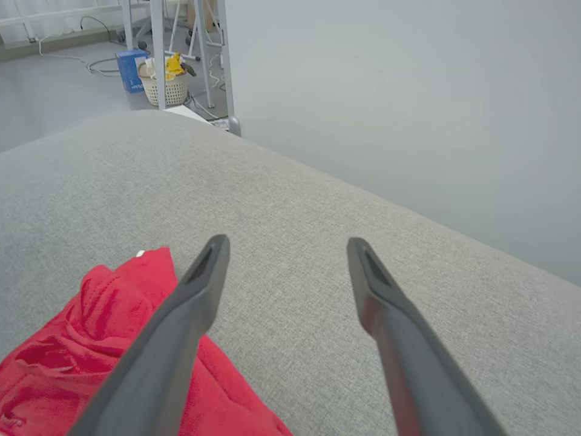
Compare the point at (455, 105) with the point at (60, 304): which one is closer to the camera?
The point at (60, 304)
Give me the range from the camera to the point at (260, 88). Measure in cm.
72.9 centimeters
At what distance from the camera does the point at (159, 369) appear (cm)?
6.4 centimeters
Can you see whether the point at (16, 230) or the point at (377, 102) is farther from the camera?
The point at (377, 102)
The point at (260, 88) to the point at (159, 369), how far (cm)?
75.4 centimeters
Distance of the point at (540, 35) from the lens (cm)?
36.1 centimeters
